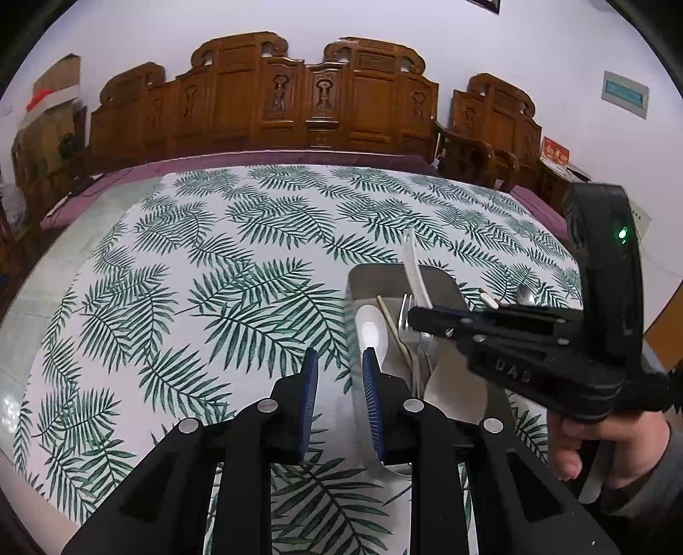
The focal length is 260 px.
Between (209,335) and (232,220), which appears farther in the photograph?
(232,220)

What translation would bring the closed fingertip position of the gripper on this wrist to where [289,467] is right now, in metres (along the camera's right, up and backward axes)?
(-0.041, -0.108, -0.044)

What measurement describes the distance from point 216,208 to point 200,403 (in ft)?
1.25

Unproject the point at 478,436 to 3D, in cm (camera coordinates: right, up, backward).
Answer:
(4.1, -4.3, -6.1)

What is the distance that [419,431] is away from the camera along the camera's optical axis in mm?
66

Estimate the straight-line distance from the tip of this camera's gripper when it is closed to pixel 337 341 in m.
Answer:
0.14

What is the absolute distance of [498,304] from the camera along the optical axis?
12.90 inches

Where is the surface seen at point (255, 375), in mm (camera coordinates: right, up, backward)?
(-81, -80, -232)

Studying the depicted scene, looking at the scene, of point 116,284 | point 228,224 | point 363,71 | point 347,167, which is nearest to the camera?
point 116,284

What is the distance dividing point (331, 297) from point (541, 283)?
1.298 feet

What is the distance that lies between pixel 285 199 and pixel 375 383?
0.47 meters

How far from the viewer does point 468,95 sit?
3.419 feet

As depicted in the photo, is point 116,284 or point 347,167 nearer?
point 116,284

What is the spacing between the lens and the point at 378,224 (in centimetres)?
44.8

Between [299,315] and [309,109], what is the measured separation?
120.2 cm

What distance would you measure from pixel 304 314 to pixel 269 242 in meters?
0.15

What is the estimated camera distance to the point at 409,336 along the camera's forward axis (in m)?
0.27

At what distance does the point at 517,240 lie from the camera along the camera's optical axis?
0.49 metres

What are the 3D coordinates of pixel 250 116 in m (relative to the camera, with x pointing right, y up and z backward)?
(-0.451, 0.863, -1.041)

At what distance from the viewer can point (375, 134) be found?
3.784 feet

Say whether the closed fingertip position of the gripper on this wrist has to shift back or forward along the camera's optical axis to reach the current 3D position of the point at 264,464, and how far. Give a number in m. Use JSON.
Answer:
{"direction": "back", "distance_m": 0.073}

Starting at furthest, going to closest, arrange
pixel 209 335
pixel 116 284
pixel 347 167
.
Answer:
pixel 347 167
pixel 116 284
pixel 209 335

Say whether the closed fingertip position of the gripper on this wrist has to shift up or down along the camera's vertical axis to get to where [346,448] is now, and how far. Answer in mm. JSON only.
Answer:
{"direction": "down", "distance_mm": 97}

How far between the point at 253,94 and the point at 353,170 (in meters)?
0.86

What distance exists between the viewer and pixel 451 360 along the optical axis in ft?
0.54

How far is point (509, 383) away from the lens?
0.09 metres

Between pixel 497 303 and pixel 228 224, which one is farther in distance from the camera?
pixel 228 224
